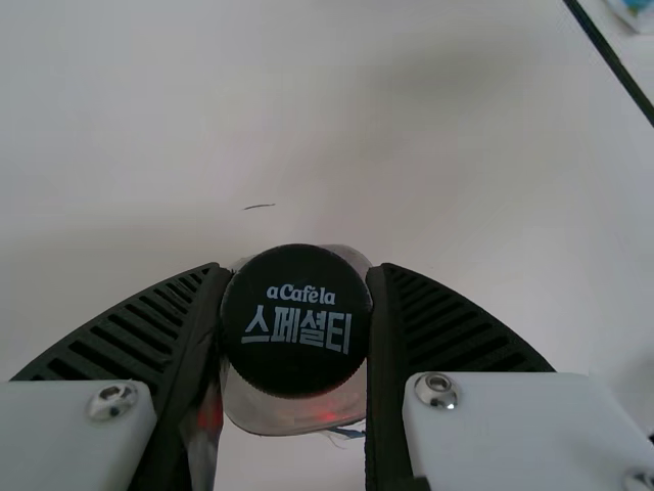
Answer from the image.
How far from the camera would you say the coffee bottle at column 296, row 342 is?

It's about 0.101 metres away.

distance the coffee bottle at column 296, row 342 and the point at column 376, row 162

It's about 0.268 metres.

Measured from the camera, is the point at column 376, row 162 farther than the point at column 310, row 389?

yes

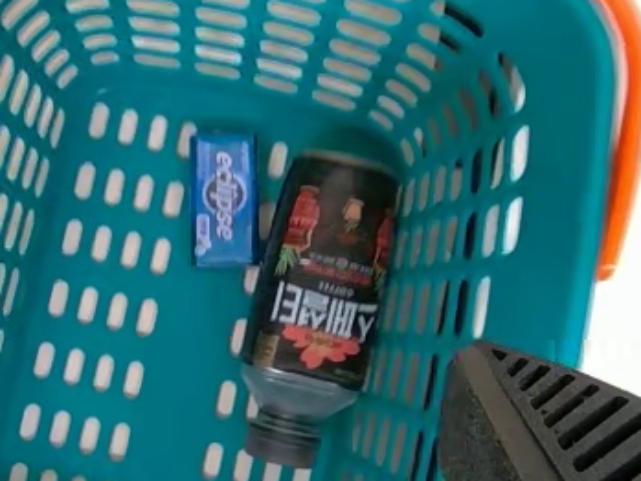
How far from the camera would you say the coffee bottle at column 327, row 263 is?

It's about 0.364 metres away.

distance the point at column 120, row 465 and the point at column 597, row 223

It's about 0.291 metres.

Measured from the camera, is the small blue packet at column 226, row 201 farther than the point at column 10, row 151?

yes

